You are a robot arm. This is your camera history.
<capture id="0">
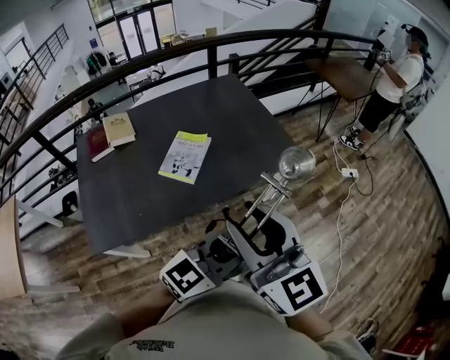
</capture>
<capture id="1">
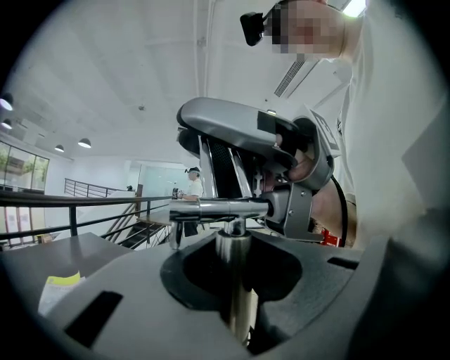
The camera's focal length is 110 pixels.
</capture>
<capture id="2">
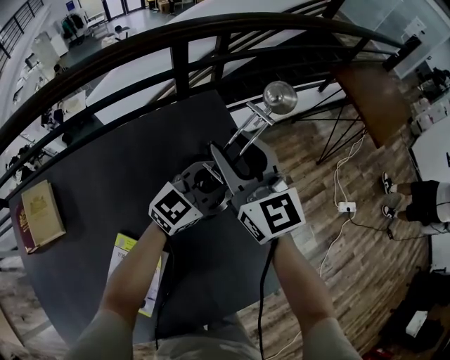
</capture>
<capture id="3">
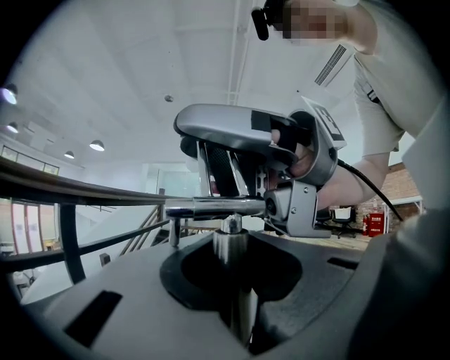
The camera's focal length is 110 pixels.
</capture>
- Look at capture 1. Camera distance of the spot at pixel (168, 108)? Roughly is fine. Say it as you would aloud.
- two hundred seventy-nine centimetres
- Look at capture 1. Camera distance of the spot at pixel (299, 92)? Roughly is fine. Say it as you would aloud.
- one hundred thirty-one centimetres
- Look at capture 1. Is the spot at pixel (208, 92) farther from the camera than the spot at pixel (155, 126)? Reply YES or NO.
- NO
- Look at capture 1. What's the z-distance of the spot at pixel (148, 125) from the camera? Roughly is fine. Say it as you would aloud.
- three hundred forty-five centimetres
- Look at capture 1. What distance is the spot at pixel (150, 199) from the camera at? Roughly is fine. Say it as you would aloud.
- one hundred eighty-two centimetres
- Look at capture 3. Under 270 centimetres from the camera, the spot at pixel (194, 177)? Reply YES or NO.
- NO
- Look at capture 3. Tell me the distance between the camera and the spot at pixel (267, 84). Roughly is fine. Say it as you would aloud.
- one hundred ninety-five centimetres
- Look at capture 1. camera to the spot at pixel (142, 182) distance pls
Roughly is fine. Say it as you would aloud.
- four hundred eighty-two centimetres
